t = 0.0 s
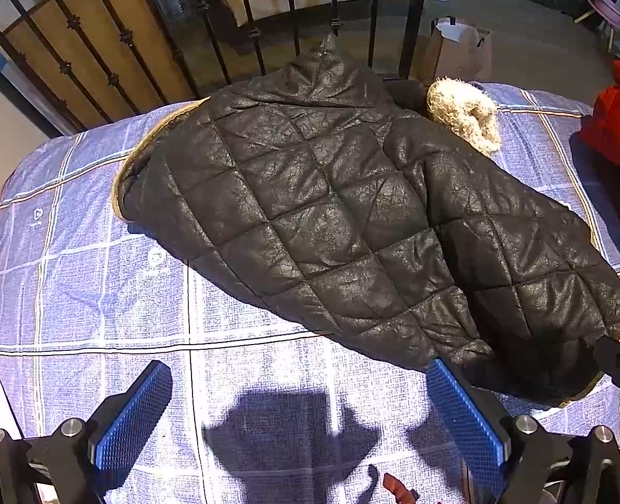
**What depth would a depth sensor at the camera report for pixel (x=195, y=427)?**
31 cm

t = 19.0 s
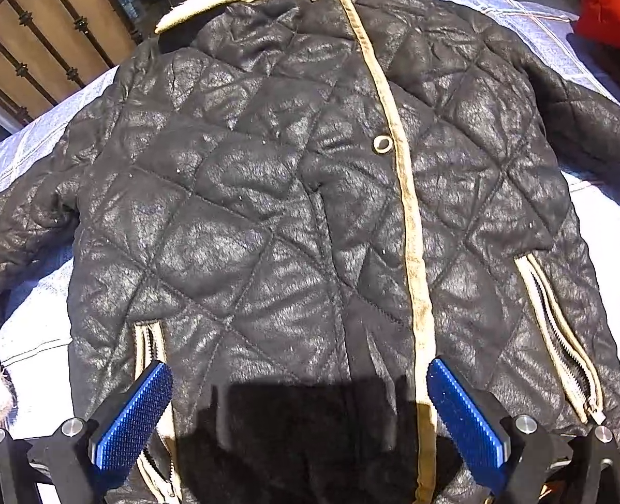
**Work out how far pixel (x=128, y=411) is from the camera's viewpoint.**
7 cm

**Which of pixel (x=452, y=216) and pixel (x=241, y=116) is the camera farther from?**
pixel (x=241, y=116)

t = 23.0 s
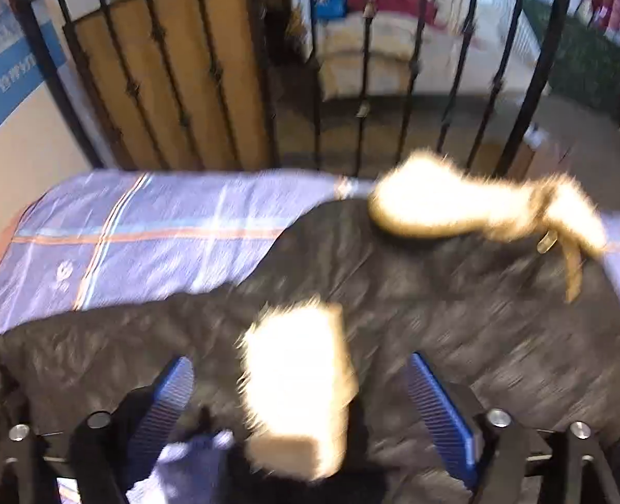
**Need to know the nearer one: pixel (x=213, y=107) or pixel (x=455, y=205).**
pixel (x=455, y=205)

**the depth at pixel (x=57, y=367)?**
20 cm

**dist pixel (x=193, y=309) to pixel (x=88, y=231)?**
29 cm

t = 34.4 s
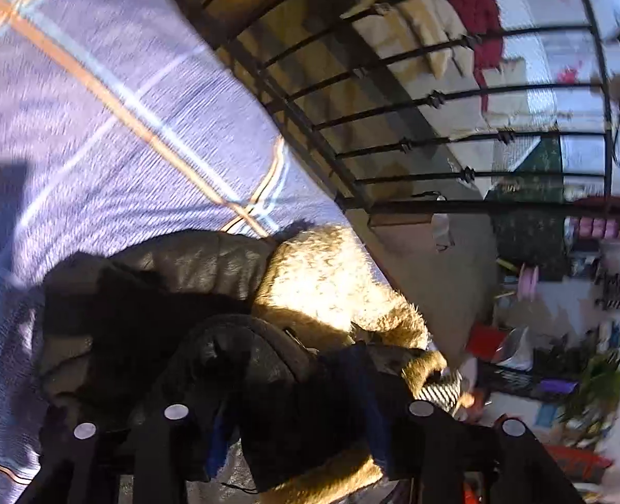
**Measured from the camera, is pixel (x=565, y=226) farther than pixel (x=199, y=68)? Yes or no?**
yes

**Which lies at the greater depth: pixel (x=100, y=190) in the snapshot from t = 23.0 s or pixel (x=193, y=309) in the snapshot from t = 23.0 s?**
pixel (x=100, y=190) in the snapshot from t = 23.0 s

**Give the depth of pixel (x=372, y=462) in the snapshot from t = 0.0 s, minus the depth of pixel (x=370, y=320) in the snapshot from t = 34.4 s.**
-10 cm

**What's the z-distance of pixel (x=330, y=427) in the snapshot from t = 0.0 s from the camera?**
30 cm

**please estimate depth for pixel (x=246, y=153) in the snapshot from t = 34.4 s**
34 cm

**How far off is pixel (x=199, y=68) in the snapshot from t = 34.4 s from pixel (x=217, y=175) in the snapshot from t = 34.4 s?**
12 cm

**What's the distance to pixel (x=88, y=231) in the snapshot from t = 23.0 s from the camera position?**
40 cm

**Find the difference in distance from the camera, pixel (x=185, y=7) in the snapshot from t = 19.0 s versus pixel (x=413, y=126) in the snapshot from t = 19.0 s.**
7 cm

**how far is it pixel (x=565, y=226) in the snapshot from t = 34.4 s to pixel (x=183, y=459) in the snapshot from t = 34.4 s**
329 cm

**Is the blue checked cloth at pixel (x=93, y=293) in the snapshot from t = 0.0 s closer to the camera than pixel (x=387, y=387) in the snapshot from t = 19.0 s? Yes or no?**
no

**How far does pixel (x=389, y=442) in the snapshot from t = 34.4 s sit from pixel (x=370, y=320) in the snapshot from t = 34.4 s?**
32 cm

